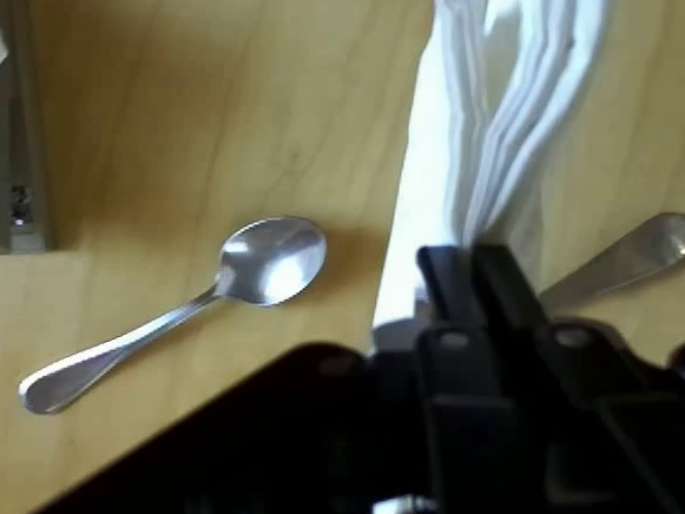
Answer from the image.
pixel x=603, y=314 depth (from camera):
42.9 cm
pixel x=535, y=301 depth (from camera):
14.5 cm
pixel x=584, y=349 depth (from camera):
12.7 cm
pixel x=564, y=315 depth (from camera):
42.8 cm
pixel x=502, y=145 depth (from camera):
17.0 cm
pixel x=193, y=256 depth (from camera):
44.2 cm
